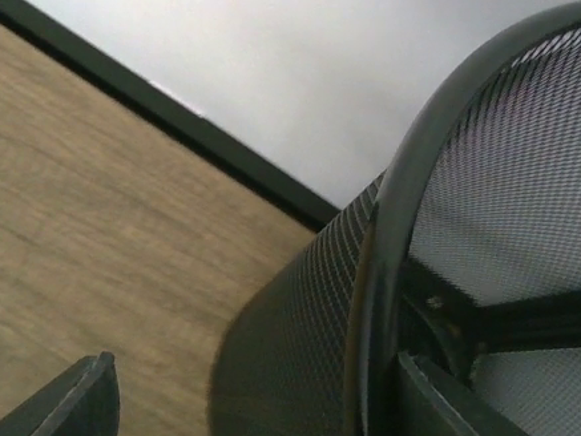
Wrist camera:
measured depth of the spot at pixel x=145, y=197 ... 14.0 inches.
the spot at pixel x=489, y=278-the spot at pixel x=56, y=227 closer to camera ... The spot at pixel x=56, y=227.
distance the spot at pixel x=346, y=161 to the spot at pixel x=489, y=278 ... 5.6 inches.
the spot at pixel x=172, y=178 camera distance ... 14.5 inches.
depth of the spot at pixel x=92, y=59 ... 15.1 inches.
